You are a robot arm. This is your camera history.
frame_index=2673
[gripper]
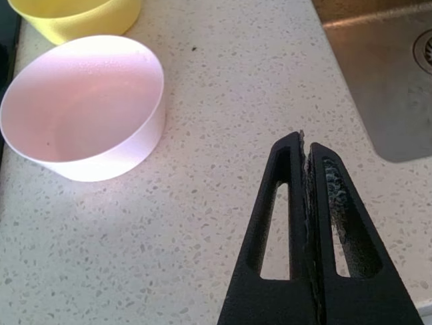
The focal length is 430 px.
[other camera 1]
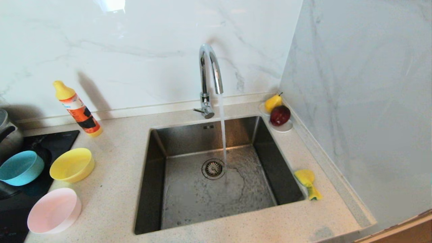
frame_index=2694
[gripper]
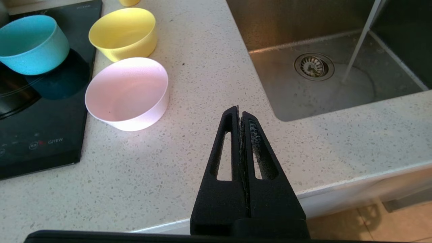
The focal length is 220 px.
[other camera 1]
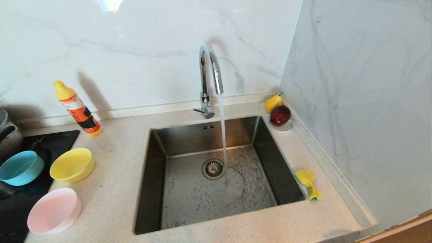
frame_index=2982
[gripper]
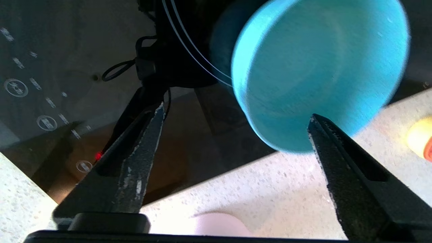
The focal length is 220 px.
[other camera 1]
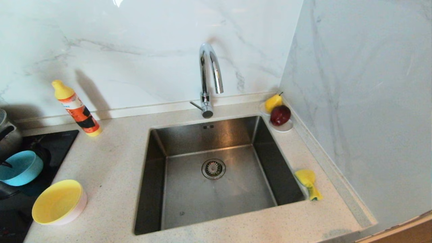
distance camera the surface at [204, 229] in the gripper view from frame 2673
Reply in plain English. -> Somewhere near 0.314m.
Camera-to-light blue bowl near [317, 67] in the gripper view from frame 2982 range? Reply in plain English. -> 0.187m, roughly.
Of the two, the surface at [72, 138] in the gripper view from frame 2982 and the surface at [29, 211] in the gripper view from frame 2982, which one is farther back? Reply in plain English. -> The surface at [29, 211] in the gripper view from frame 2982, I'd say.
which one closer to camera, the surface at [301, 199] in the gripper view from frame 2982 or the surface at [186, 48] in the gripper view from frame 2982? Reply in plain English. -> The surface at [186, 48] in the gripper view from frame 2982, by the look of it.
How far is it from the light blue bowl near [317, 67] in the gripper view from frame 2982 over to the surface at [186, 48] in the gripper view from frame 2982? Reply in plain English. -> Straight line: 0.111m.
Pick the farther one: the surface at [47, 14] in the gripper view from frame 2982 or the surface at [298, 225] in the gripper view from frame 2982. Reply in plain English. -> That would be the surface at [298, 225] in the gripper view from frame 2982.
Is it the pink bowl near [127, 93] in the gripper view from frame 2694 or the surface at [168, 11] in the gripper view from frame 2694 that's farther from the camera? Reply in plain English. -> The more distant is the surface at [168, 11] in the gripper view from frame 2694.
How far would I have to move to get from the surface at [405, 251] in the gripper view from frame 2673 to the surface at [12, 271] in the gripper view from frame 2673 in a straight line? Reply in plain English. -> roughly 0.270m
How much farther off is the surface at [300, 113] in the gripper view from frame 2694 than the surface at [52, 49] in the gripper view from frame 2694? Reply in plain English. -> Close to 0.183m.
